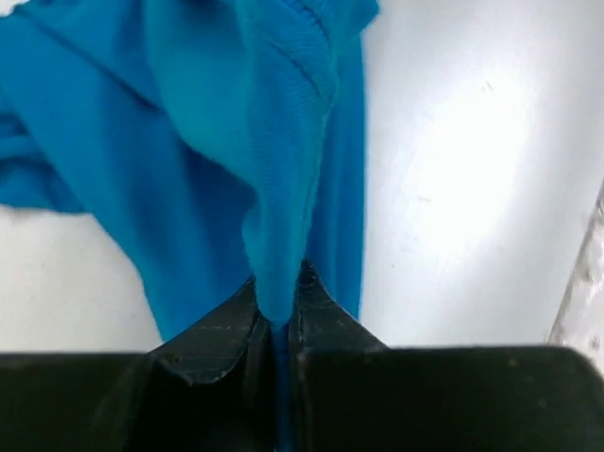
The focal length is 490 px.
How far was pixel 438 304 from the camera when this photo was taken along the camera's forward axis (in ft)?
1.05

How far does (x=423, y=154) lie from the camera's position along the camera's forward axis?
12.79 inches

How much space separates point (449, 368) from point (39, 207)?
345 millimetres

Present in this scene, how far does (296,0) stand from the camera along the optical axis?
4.02 inches

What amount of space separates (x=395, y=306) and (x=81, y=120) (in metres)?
0.22

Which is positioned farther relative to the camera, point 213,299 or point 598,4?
point 598,4

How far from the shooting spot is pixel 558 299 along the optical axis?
320 mm

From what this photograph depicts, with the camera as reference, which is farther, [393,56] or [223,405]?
[393,56]

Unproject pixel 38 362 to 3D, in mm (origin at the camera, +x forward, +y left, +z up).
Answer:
(34, 18, -9)

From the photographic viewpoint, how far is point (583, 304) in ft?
1.05

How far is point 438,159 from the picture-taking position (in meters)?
0.33

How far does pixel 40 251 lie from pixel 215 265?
13.9 cm

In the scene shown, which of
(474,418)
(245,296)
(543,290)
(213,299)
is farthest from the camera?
(543,290)

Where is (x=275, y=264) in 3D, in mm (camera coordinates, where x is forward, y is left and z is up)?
(105, 6, -8)

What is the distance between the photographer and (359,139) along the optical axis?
0.32 meters

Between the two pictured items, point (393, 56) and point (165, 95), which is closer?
point (165, 95)

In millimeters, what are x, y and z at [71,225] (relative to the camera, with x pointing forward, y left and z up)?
(324, 152, 1)

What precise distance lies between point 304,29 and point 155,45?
191 millimetres

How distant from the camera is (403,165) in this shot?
32.5 cm

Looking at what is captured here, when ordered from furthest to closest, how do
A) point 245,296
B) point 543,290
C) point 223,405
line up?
point 543,290
point 245,296
point 223,405

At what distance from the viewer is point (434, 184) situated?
32.4cm

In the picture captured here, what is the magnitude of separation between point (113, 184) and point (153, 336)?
0.11 meters

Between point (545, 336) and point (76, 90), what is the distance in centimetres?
32.7
